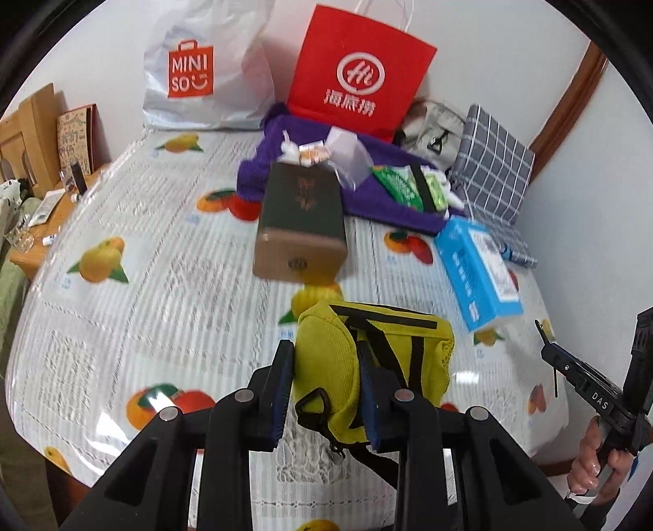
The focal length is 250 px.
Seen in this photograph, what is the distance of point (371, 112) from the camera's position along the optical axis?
417 millimetres

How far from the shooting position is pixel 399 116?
0.42 metres

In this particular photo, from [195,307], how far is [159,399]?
8.9 centimetres

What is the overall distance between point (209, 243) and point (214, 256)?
0.76 inches

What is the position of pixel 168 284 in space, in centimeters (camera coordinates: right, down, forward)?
(-14.9, 1.6, 20.5)

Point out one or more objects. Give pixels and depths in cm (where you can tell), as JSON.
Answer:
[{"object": "fruit-print table", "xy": [163, 294], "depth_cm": 19.8}, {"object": "red paper bag", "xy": [359, 77], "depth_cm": 36.0}, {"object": "white Miniso bag", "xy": [200, 77]}, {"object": "blue tissue pack", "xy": [478, 268], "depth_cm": 28.0}, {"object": "open purple bag", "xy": [391, 204], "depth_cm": 32.4}, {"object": "yellow pouch", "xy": [329, 365], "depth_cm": 10.0}]

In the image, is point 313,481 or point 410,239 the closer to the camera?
point 313,481

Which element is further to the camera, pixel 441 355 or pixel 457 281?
pixel 457 281

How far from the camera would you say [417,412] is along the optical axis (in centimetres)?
6.5

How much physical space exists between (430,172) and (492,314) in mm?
279

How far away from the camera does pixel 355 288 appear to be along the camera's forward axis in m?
0.27

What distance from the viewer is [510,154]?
0.44 meters

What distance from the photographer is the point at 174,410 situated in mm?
60

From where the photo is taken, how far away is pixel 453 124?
427 mm

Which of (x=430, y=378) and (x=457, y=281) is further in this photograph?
(x=457, y=281)

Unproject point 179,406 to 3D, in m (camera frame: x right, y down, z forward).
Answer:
(-0.115, 0.108, 0.150)

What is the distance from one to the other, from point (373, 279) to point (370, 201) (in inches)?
4.08

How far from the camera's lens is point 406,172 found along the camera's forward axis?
1.439 feet
